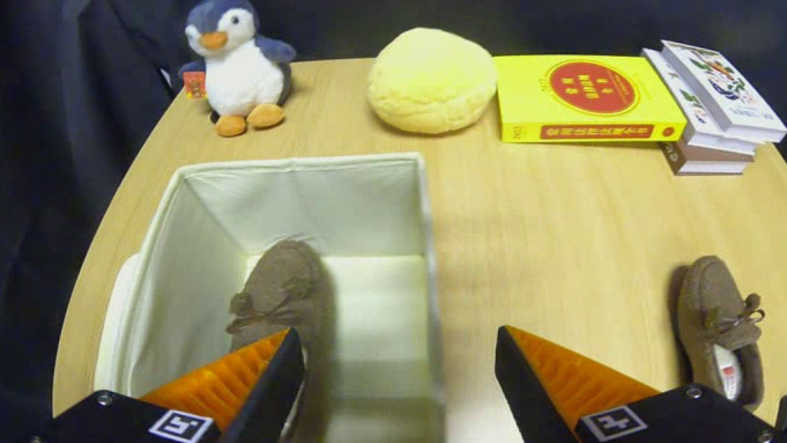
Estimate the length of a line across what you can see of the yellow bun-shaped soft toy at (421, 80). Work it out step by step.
True span ~ 15.4 cm
Endpoints: (371, 70), (492, 94)
Span in pixels = sqrt((492 - 371)**2 + (94 - 70)**2) = 123 px
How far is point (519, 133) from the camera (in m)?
0.47
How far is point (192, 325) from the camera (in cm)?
23.4
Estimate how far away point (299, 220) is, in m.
0.31
